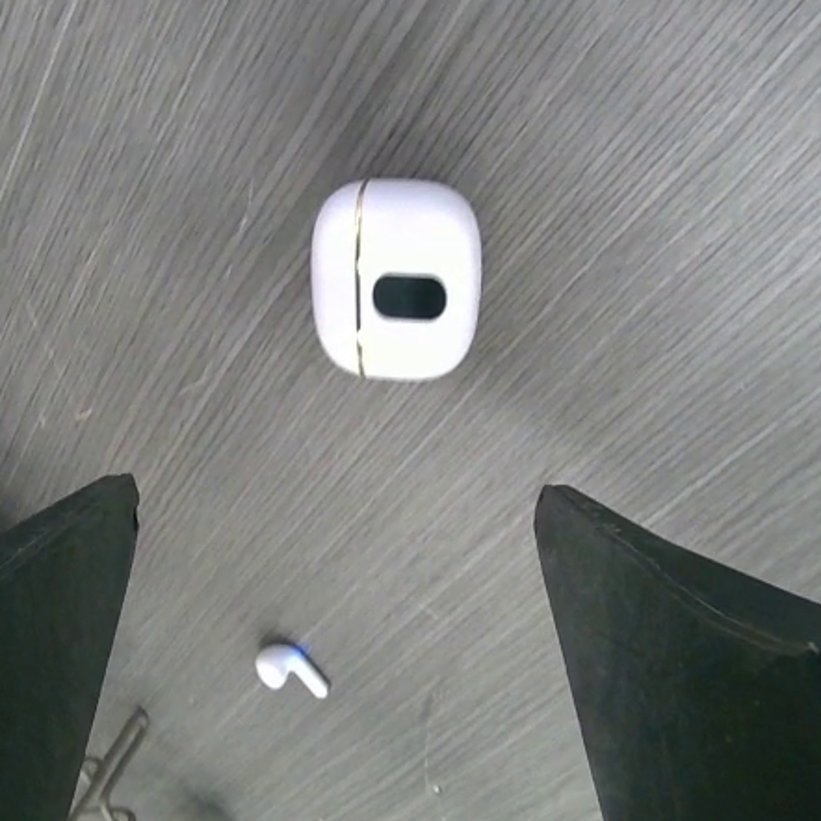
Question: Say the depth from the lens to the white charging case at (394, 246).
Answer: Depth: 18cm.

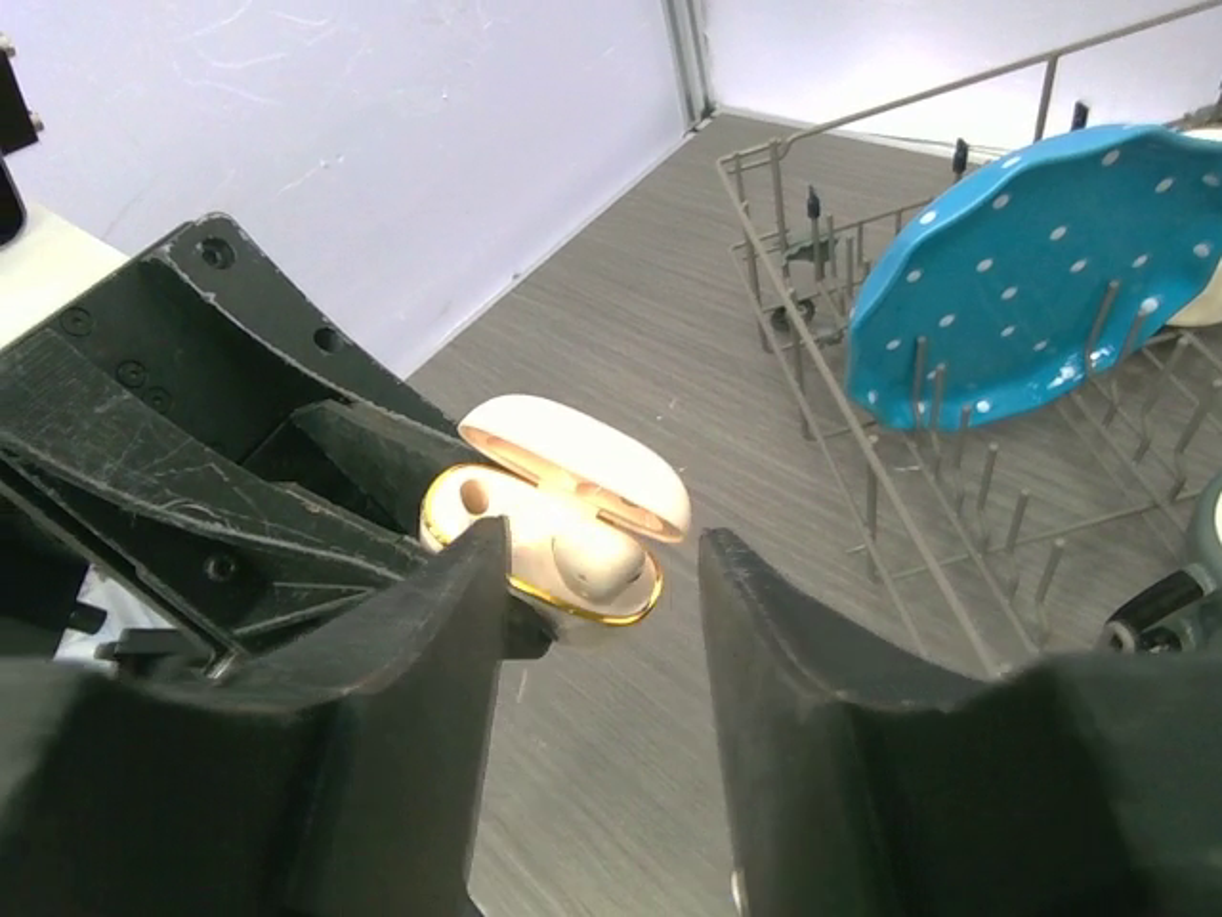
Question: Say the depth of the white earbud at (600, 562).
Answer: Depth: 15cm.

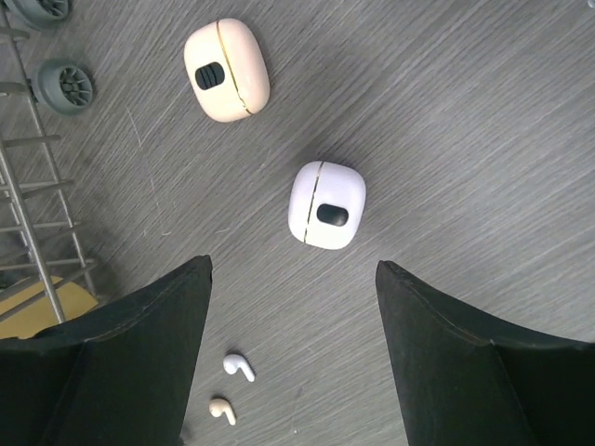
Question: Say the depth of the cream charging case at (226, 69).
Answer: Depth: 20cm.

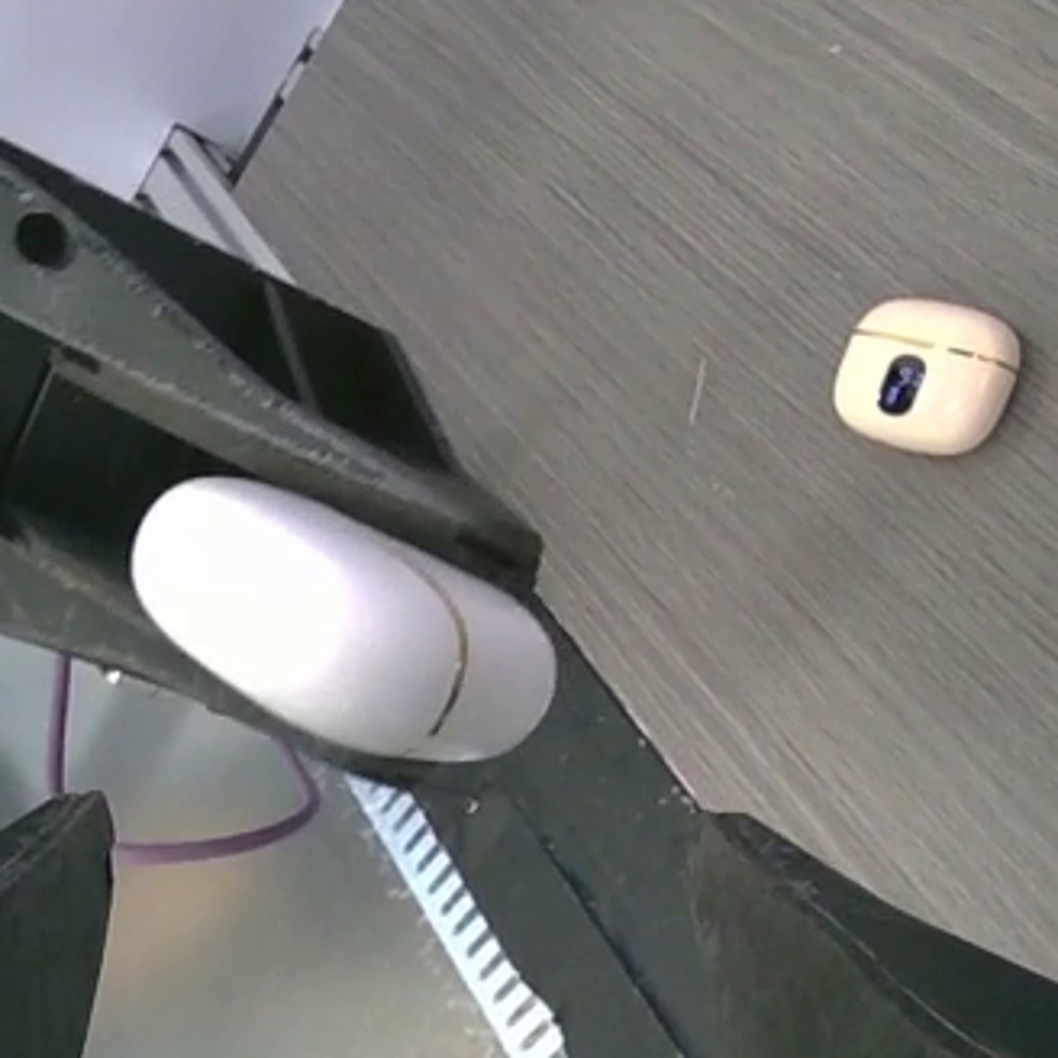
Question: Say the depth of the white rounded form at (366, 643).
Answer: Depth: 14cm.

